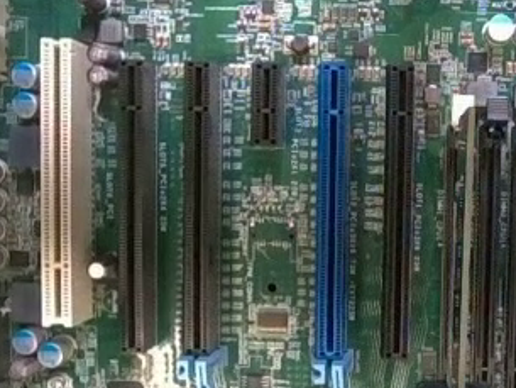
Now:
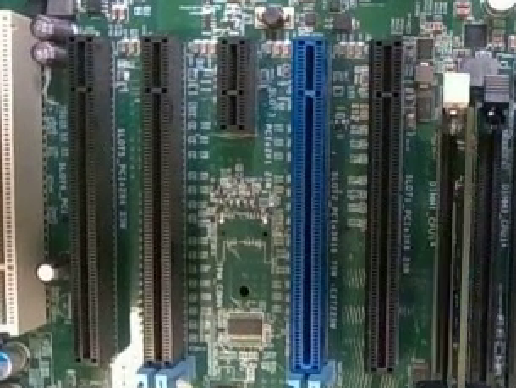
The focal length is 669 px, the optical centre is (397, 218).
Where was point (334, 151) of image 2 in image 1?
[353, 163]
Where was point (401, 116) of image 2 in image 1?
[413, 132]
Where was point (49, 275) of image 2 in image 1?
[100, 272]
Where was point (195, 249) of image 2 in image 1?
[228, 250]
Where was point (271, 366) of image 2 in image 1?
[296, 355]
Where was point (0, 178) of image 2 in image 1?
[58, 186]
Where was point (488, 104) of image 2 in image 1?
[489, 121]
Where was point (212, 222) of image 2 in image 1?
[243, 226]
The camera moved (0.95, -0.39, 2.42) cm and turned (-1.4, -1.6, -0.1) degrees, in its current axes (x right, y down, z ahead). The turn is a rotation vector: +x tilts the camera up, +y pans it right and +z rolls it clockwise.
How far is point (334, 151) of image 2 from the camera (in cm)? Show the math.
Match in image 1: (353, 163)
Lens distortion: small
Without the rotation = (353, 163) rotated by (1.4, 1.6, 0.1) degrees = (372, 147)
Disparity in x = 372 - 334 = 38 px
Pixels from centre = 372 - 397 = -25 px
Depth = (focal length * move right - pixels from centre * move ahead) / disparity = (669 * 0.95 - (-25) * 2.42) / 38 = (635.55 - (-60.5)) / 38 = 696.05 / 38 = 18.3 cm
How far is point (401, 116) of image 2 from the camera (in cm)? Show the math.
Match in image 1: (413, 132)
Lens distortion: small
Without the rotation = (413, 132) rotated by (1.4, 1.6, 0.1) degrees = (432, 115)
Disparity in x = 432 - 401 = 31 px
Pixels from centre = 432 - 397 = 35 px
Depth = (focal length * move right - pixels from centre * move ahead) / disparity = (669 * 0.95 - 35 * 2.42) / 31 = (635.55 - 84.7) / 31 = 550.85 / 31 = 17.8 cm
